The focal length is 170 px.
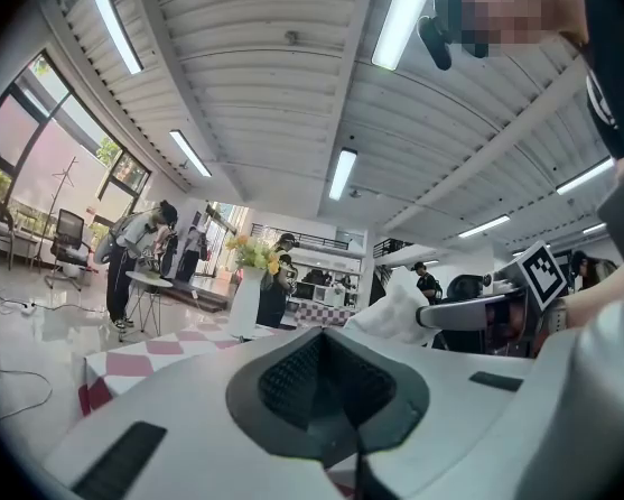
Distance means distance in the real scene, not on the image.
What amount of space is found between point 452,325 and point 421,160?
2747 millimetres

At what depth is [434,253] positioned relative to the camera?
4.57 m

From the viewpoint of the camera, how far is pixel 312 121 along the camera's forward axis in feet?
6.07

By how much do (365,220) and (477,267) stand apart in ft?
11.80

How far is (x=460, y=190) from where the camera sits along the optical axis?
2263 mm

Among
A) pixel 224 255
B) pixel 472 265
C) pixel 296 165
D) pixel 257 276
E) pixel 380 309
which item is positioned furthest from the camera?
pixel 224 255

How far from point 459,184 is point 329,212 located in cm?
293.2

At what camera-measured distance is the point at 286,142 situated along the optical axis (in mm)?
2313

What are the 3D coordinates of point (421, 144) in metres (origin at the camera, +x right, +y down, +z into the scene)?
(1.435, -1.393, 1.727)

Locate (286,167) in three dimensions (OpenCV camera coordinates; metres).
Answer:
(-0.492, -1.513, 2.912)

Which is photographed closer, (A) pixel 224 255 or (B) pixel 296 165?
(B) pixel 296 165

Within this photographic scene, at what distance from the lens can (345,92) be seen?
1.21 meters

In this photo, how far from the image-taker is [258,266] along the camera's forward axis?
55.5cm

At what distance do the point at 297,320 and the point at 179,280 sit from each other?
13.619ft

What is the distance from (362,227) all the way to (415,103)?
3.08 m

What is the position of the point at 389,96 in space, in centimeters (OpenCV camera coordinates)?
(79.2, -161.4, 128.0)

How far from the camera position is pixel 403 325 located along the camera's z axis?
0.612ft

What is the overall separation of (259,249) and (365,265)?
12.393ft

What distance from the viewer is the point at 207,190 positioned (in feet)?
13.56

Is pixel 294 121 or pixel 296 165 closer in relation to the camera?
pixel 294 121

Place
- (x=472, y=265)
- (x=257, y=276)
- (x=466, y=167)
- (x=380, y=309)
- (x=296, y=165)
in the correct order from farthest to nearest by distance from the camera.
(x=472, y=265)
(x=296, y=165)
(x=466, y=167)
(x=257, y=276)
(x=380, y=309)

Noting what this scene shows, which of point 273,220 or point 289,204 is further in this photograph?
point 273,220

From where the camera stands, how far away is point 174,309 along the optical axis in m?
2.58
